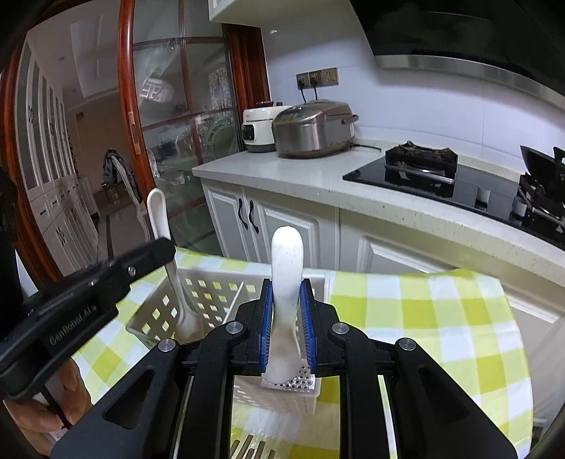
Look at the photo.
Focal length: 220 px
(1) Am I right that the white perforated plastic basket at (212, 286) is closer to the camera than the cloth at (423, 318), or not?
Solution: Yes
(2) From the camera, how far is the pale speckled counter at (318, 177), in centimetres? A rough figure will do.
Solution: Approximately 56 centimetres
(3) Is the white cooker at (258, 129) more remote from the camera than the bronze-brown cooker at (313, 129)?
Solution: Yes
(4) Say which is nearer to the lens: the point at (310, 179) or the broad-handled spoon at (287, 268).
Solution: The broad-handled spoon at (287, 268)
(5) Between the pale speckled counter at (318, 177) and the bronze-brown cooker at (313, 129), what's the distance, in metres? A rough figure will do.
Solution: Approximately 0.25 metres
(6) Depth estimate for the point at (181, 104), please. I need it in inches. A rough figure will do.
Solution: Approximately 37 inches
